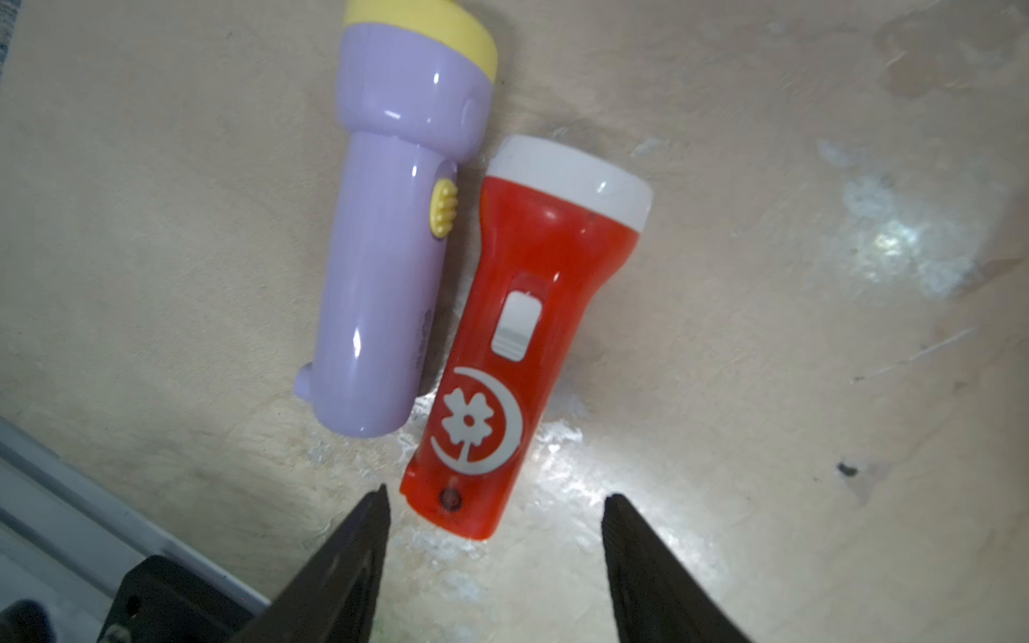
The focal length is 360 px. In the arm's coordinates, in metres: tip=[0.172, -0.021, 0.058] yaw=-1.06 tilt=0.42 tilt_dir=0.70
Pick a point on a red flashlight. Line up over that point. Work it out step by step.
Red flashlight: at (563, 206)
Going straight down, the gripper lands at: (504, 485)
Offset right in the image ~ 0.016 m
Offset up in the image ~ 0.075 m
Image right, in the arm's axes = (cos(yaw), sin(yaw)) = (cos(-1.06), sin(-1.06)) = (0.489, -0.872)
Image up, in the arm's axes = (-sin(yaw), cos(yaw)) = (0.872, 0.489)
Move = offset right * image right + offset up * image up = 0.016 * (0.489, -0.872) + 0.075 * (0.872, 0.489) = (0.073, 0.023) m
Goal = tip + move = (0.172, -0.021) + (0.073, 0.023) = (0.245, 0.002) m
Distance to move = sqrt(0.073**2 + 0.023**2) = 0.077 m
Lined up before the move (within 0.02 m)? 0.077 >= 0.02, so no
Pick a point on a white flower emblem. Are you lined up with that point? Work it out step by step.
White flower emblem: at (473, 411)
Going straight down, the gripper lands at: (504, 485)
Offset right in the image ~ -0.008 m
Offset up in the image ~ 0.022 m
Image right, in the arm's axes = (cos(yaw), sin(yaw)) = (cos(-1.06), sin(-1.06)) = (0.489, -0.872)
Image up, in the arm's axes = (-sin(yaw), cos(yaw)) = (0.872, 0.489)
Move = offset right * image right + offset up * image up = -0.008 * (0.489, -0.872) + 0.022 * (0.872, 0.489) = (0.015, 0.018) m
Goal = tip + move = (0.172, -0.021) + (0.015, 0.018) = (0.187, -0.003) m
Distance to move = sqrt(0.015**2 + 0.018**2) = 0.023 m
Lined up (within 0.02 m)? 0.023 >= 0.02, so no
